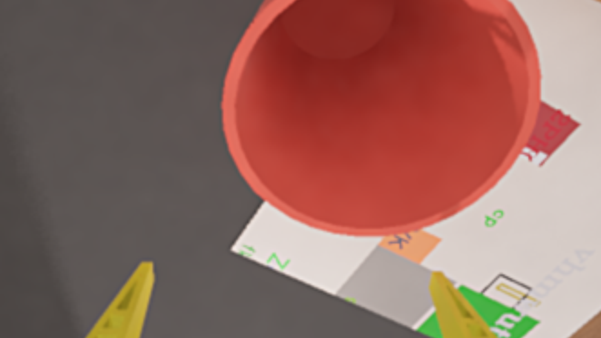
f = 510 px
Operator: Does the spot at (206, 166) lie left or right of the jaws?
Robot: left
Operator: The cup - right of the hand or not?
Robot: yep
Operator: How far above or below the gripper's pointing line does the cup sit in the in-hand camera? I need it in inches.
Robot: up by 1.0 in
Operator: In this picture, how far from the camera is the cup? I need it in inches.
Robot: 7.9 in
